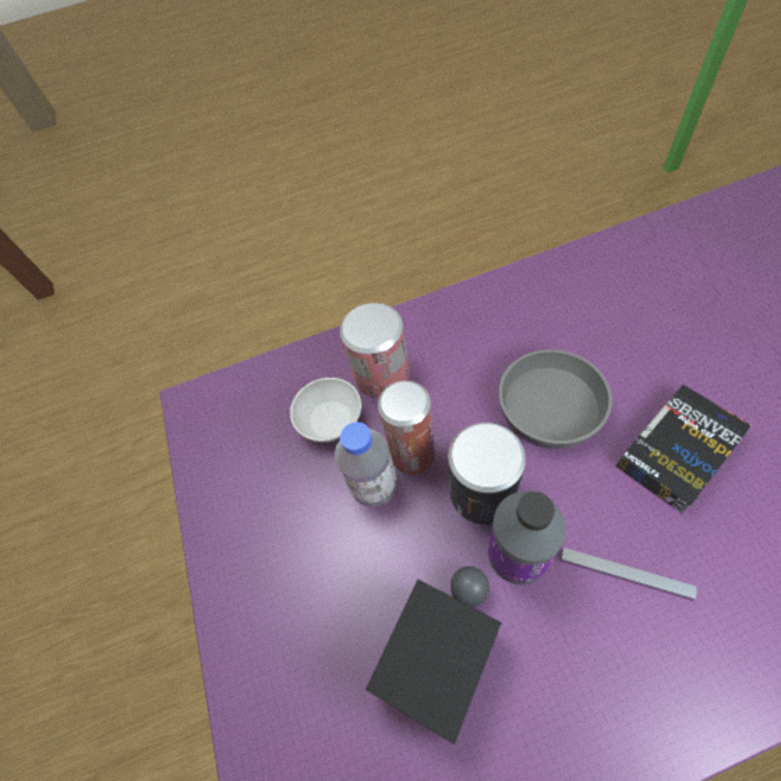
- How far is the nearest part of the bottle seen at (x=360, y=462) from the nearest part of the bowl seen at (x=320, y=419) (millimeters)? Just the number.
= 34
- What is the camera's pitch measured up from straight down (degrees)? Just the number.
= 32
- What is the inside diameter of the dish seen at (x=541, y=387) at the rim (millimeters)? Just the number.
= 123
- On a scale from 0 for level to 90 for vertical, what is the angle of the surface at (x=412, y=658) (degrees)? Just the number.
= 0
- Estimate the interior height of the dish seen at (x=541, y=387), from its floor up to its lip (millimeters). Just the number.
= 27
